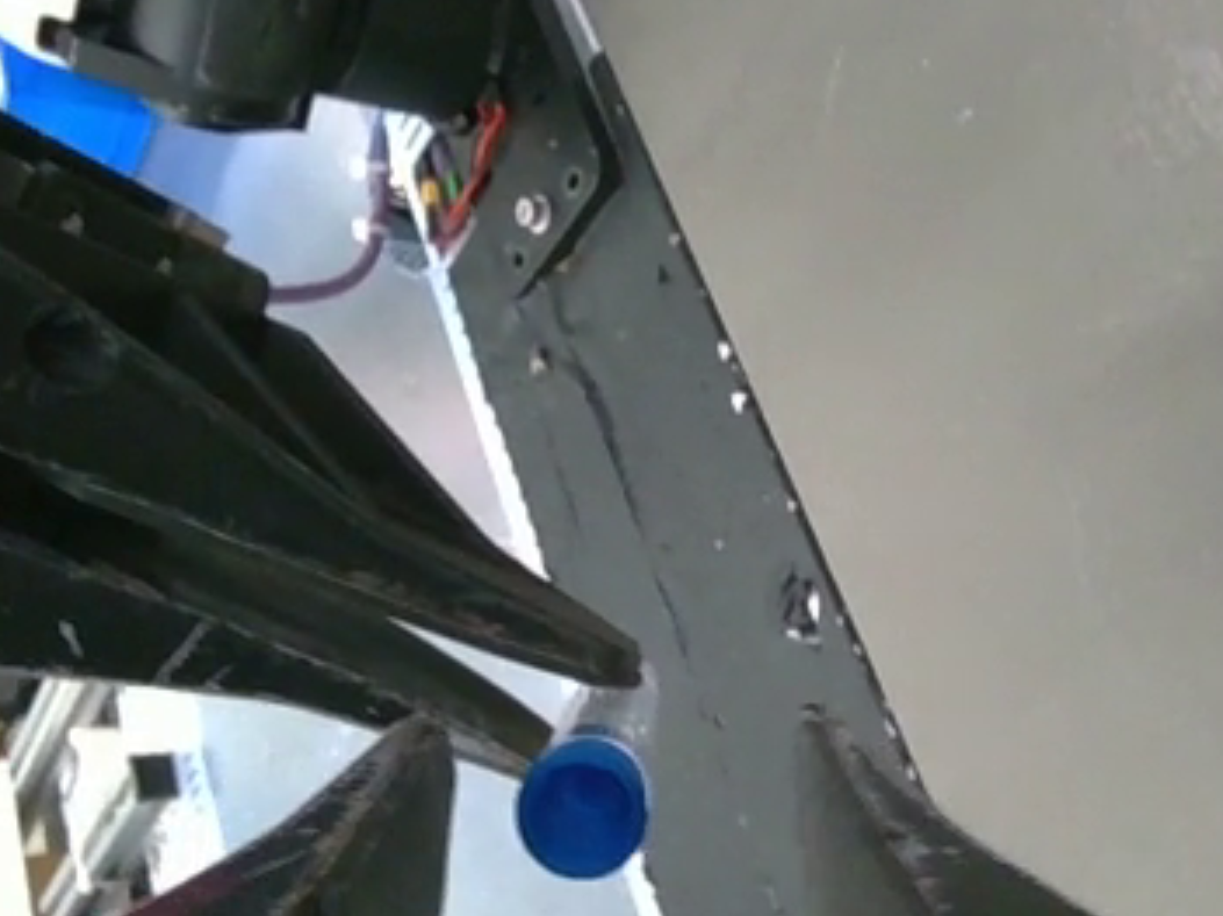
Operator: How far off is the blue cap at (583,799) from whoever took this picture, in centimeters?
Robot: It's about 13 cm away.
